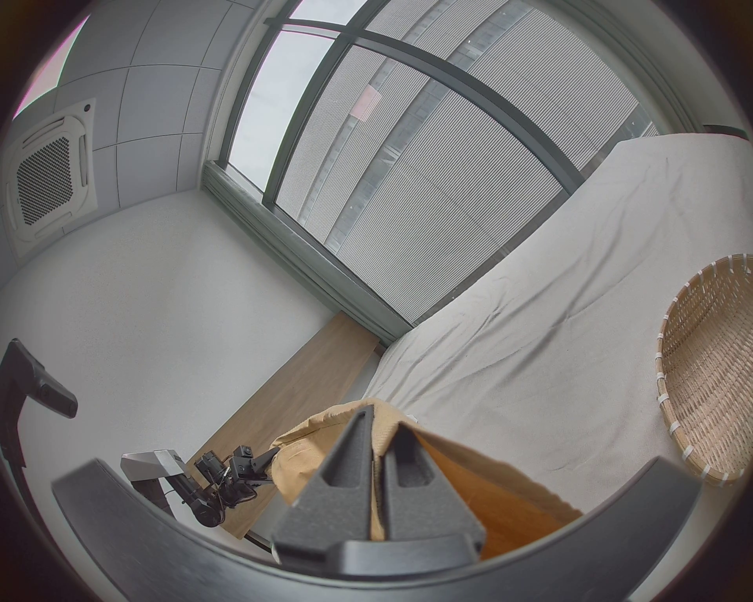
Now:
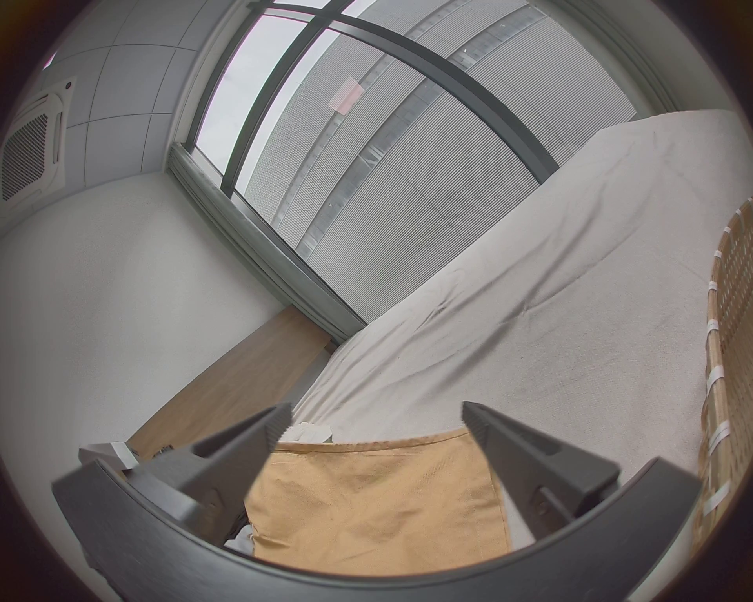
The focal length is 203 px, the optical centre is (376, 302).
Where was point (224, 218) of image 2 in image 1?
[271, 233]
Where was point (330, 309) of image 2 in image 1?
[379, 314]
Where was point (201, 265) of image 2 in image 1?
[253, 278]
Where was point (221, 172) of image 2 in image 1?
[260, 188]
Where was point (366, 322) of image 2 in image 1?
[411, 324]
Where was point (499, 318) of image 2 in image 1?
[549, 323]
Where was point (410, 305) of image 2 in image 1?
[461, 309]
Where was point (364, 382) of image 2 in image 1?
[437, 377]
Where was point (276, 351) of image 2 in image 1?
[333, 355]
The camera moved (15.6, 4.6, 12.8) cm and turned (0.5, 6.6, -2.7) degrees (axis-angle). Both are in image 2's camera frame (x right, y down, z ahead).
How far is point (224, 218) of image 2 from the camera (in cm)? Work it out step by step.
Match in image 1: (271, 233)
Lens distortion: too large to triangulate
Depth by eye ≈ 123.0 cm
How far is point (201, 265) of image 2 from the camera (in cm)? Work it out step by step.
Match in image 1: (253, 278)
Lens distortion: too large to triangulate
Depth by eye ≈ 115.8 cm
